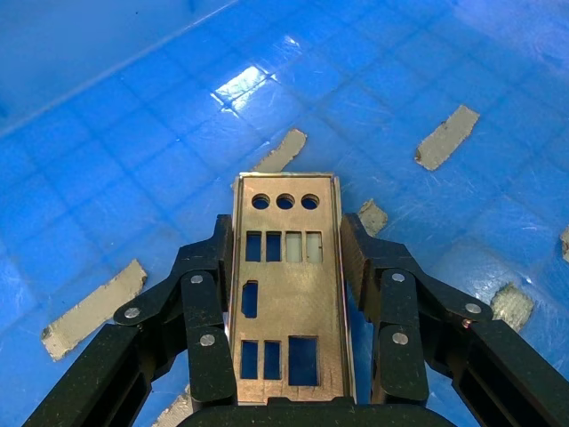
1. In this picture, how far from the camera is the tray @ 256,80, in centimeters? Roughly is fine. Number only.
22
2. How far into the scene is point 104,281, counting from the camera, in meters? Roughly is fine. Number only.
0.16
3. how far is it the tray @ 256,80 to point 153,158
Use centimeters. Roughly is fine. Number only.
7
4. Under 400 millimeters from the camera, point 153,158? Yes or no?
Yes
